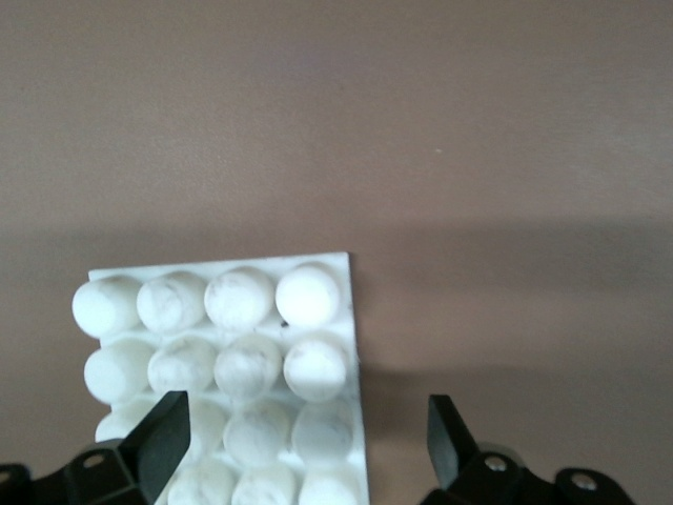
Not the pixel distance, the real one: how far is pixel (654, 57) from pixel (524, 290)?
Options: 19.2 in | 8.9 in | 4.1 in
4.1 in
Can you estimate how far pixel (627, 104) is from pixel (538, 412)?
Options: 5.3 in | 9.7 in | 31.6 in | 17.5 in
5.3 in
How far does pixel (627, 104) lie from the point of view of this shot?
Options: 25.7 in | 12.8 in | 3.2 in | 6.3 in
6.3 in
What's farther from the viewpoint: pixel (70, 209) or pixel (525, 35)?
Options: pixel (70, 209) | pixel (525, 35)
pixel (70, 209)
